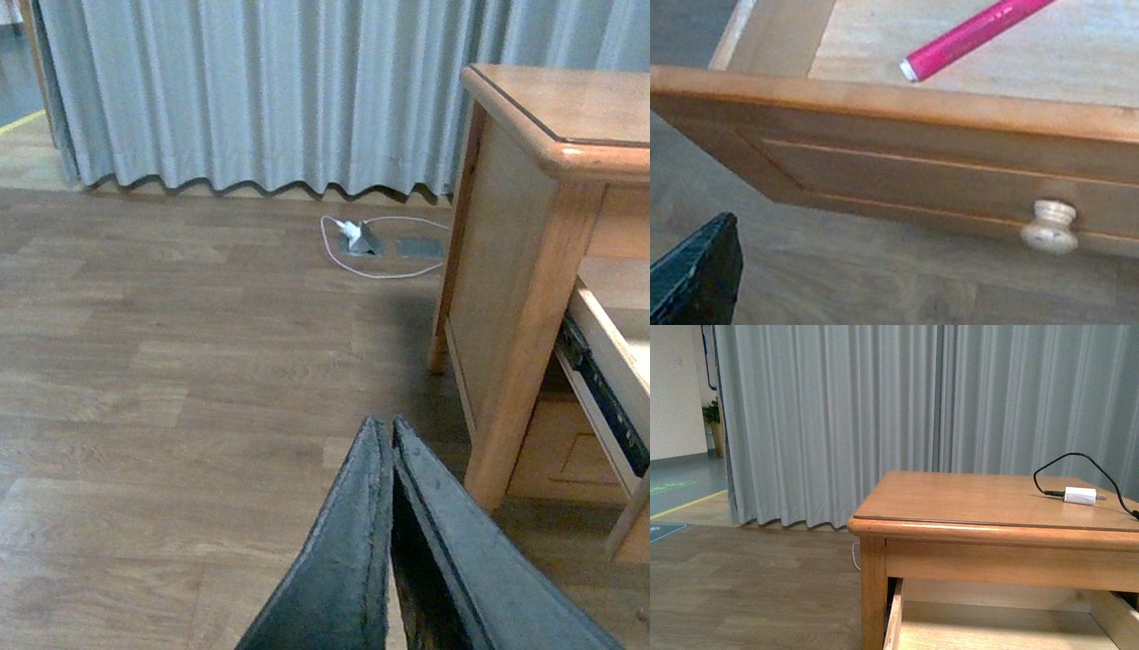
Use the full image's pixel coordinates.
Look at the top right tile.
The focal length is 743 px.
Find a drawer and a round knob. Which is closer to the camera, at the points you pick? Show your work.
Drawer: pixel (1117, 134), depth ≈ 25.5 cm
Round knob: pixel (1052, 225), depth ≈ 31.3 cm
Comparison: 25.5 < 31.3
Closer to the camera: drawer
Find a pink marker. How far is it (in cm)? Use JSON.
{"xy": [1000, 14], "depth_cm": 40.7}
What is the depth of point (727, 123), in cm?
32.6
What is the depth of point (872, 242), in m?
0.703
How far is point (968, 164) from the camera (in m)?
0.305
